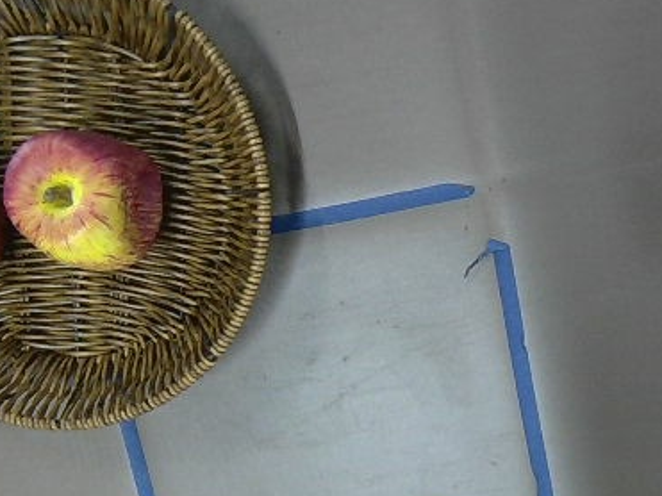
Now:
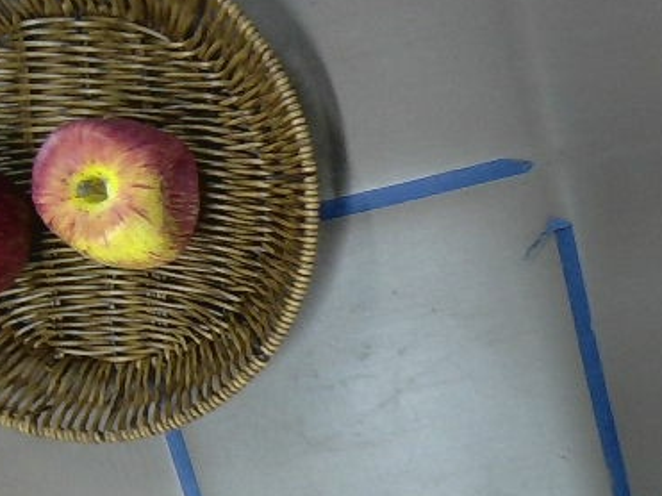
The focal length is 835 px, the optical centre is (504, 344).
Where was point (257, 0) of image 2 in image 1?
[228, 28]
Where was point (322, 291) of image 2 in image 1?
[274, 299]
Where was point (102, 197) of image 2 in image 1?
[67, 203]
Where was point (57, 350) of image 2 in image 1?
[24, 343]
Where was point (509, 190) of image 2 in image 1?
[451, 212]
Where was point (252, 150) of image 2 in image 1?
[215, 165]
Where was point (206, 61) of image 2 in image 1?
[176, 82]
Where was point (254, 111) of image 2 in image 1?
[218, 129]
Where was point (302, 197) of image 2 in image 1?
[255, 211]
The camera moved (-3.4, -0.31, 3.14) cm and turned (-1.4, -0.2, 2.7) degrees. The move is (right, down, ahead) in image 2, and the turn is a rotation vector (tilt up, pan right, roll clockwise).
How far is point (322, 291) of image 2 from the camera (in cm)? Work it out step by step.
In image 1: (274, 299)
Lens distortion: small
With the camera's turn undone = (274, 299) rotated by (1.4, 0.2, -2.7) degrees = (274, 289)
Shift in x = 274 - 322 = -48 px
Pixels from centre = 274 - 504 = -230 px
Depth = (focal length × move right - pixels from centre × move ahead) / shift = (835 × (-3.4) - (-230) × 3.14) / (-48) = (-2839 - (-722.2)) / (-48) = -2116.8 / (-48) = 44.1 cm
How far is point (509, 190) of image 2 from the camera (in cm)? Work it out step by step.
In image 1: (451, 212)
Lens distortion: small
With the camera's turn undone = (451, 212) rotated by (1.4, 0.2, -2.7) degrees = (447, 194)
Shift in x = 447 - 509 = -62 px
Pixels from centre = 447 - 504 = -57 px
Depth = (focal length × move right - pixels from centre × move ahead) / shift = (835 × (-3.4) - (-57) × 3.14) / (-62) = (-2839 - (-178.98)) / (-62) = -2660.02 / (-62) = 42.9 cm
